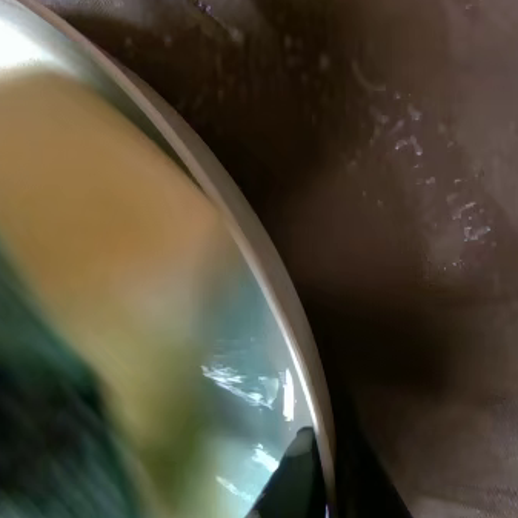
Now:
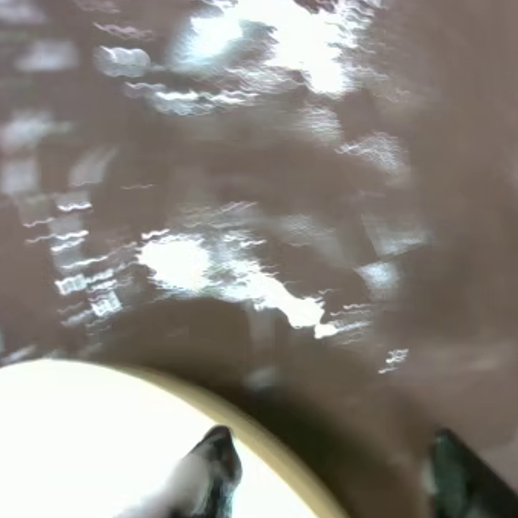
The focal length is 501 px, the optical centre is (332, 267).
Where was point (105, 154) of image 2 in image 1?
out of view
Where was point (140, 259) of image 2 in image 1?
out of view
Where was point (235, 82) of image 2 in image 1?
out of view
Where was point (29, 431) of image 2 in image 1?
out of view
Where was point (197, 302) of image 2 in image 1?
out of view
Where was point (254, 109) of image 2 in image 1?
out of view
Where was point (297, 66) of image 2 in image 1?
out of view
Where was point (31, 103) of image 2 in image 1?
out of view
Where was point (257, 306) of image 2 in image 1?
out of view
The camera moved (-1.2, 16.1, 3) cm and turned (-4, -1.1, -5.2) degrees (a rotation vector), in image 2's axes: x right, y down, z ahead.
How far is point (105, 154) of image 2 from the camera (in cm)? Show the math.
Same point in image 1: out of view, so can't triangulate
Depth ≈ 13.8 cm
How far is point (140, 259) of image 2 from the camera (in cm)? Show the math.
Same point in image 1: out of view, so can't triangulate
Depth ≈ 14.5 cm
